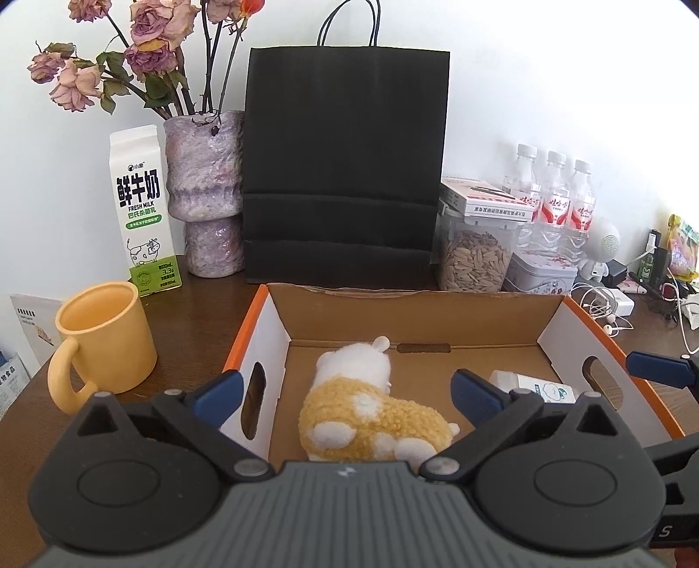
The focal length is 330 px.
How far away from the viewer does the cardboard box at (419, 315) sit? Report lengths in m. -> 0.315 m
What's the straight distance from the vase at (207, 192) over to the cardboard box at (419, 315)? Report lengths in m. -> 0.305 m
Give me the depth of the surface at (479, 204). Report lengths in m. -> 0.343 m
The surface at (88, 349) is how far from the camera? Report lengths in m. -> 0.211 m
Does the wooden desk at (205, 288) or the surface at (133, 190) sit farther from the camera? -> the wooden desk at (205, 288)
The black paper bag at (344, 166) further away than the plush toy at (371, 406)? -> yes
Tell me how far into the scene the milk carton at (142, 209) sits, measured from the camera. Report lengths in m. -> 0.355 m
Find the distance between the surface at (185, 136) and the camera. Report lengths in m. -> 0.346 m
